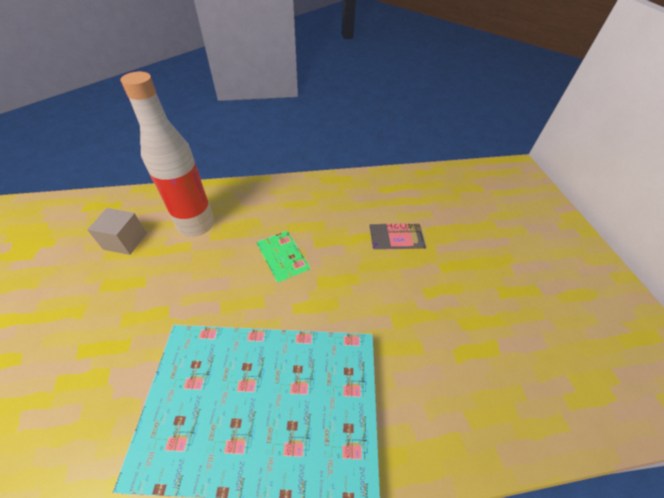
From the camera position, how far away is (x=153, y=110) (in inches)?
15.13

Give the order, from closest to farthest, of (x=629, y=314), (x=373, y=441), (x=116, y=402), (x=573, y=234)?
(x=373, y=441)
(x=116, y=402)
(x=629, y=314)
(x=573, y=234)

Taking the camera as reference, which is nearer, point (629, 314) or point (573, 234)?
point (629, 314)

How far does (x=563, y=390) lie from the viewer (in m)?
0.396

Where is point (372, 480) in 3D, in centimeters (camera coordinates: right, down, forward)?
(3.8, 22.1, 31.9)

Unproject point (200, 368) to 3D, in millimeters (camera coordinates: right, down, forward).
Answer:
(-150, 136, 379)

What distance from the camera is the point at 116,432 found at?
0.354 m

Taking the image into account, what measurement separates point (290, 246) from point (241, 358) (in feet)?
0.623

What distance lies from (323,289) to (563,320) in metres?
0.331

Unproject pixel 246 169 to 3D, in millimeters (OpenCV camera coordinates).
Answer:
(-444, -414, 1742)

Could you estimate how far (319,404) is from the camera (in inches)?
14.15

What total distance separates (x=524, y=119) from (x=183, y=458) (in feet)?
8.246

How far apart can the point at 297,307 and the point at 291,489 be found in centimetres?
20.3

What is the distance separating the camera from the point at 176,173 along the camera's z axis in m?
0.436

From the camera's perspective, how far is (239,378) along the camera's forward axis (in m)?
0.374

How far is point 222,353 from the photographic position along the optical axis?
15.39 inches

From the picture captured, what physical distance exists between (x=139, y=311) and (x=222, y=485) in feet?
0.799

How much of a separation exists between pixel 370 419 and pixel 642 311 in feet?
1.384

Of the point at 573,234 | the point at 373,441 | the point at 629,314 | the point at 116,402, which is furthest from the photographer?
the point at 573,234

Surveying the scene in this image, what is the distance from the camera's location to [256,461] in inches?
12.81

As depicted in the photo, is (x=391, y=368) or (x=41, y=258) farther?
(x=41, y=258)

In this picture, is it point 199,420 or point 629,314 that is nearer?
point 199,420

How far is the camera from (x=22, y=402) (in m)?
0.369
